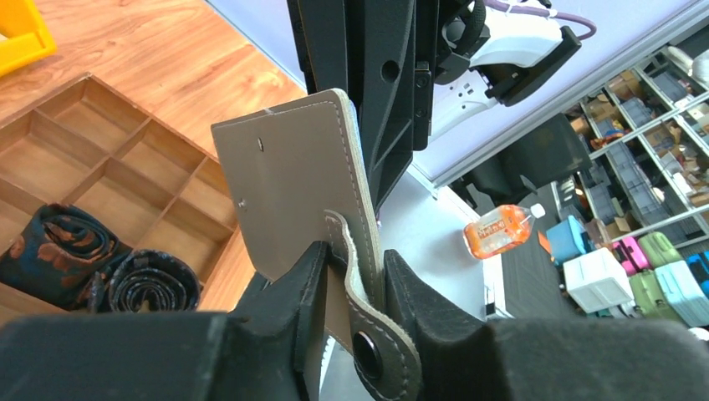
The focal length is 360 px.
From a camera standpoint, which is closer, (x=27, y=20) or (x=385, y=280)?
(x=385, y=280)

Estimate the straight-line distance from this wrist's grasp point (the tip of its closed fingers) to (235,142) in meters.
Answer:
0.08

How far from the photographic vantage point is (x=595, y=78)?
28.75 inches

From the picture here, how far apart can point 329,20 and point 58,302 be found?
354 mm

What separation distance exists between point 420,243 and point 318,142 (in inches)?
28.45

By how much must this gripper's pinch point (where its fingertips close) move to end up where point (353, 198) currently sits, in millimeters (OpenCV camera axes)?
(-2, -20, -26)

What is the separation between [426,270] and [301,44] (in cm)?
67.1

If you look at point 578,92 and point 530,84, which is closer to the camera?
point 530,84

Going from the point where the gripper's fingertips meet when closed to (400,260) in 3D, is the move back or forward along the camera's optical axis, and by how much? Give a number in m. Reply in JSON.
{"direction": "back", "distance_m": 0.028}

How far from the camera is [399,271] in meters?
0.11

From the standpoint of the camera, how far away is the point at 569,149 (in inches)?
93.27

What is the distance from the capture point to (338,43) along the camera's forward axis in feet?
0.51

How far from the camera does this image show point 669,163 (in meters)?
4.20

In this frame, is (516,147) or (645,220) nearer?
(516,147)

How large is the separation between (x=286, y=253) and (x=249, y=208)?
3.3 cm

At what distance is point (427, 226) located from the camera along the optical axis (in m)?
0.88

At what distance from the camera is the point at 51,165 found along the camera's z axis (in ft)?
1.33

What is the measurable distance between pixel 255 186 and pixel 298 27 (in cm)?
8.0

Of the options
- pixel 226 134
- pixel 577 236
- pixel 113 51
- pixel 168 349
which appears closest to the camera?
pixel 168 349

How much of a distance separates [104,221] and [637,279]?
176.86 inches

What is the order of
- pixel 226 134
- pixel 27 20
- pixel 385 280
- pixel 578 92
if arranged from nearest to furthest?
pixel 385 280
pixel 226 134
pixel 27 20
pixel 578 92

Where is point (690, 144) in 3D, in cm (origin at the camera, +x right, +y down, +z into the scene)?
(381.5, -68.8, 413.3)

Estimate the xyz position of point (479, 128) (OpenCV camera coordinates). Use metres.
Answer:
(0.288, -0.185, 0.875)

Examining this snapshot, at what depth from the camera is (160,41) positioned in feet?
1.99

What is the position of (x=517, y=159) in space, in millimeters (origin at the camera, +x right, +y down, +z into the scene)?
(1112, -316, 2560)

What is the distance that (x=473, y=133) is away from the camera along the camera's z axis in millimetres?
888

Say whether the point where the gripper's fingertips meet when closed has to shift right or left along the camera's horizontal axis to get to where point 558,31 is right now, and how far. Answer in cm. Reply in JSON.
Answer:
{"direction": "right", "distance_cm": 23.9}
